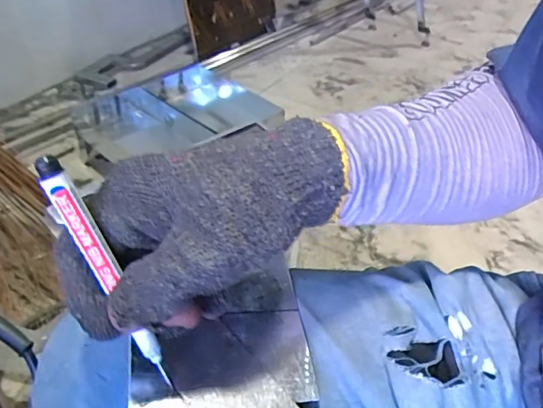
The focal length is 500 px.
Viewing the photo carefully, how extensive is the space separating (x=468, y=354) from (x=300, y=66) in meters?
1.805

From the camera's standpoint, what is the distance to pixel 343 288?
0.337 metres

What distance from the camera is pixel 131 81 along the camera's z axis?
1.767 meters

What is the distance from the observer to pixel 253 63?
1.978 meters

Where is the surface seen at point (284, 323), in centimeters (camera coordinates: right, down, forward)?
(0.8, 7.2, 30.5)

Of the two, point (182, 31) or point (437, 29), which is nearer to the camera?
point (182, 31)

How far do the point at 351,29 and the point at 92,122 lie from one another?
1.395 metres

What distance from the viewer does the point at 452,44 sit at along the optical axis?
2.195 metres

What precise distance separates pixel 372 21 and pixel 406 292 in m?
2.216

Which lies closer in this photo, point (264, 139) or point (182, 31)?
point (264, 139)

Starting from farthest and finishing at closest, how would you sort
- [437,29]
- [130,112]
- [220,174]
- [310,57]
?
[437,29] > [310,57] > [130,112] > [220,174]

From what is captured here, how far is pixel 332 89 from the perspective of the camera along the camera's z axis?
70.71 inches

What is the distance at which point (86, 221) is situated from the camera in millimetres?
219

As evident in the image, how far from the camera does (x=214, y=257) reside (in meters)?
0.217

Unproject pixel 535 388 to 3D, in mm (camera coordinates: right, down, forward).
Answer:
(152, 106, 289)

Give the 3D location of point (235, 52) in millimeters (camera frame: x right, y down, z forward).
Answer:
(-142, -592, 1965)

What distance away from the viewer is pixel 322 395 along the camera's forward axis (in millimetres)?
286

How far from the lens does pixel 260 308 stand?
1.006 ft

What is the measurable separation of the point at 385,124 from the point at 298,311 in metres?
0.124

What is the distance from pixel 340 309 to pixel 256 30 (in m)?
1.967

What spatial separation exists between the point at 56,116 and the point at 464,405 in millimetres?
1491

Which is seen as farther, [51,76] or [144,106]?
[51,76]

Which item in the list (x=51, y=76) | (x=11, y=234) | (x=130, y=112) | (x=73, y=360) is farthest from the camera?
(x=51, y=76)
